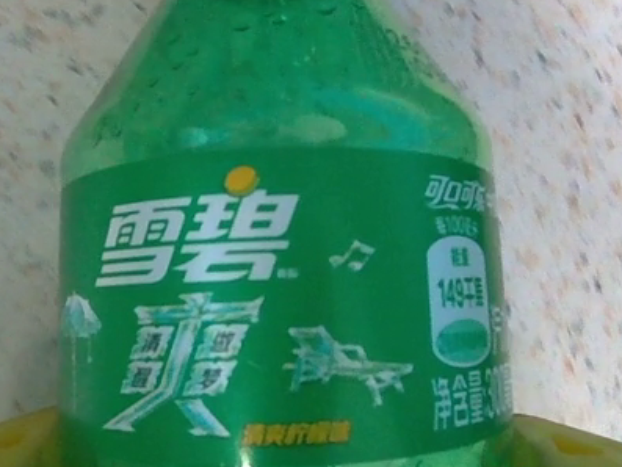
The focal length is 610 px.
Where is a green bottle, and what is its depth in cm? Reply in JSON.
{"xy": [287, 403], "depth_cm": 6.4}
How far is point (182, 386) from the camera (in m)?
0.066
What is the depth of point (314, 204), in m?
0.067
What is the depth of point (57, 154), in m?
0.112
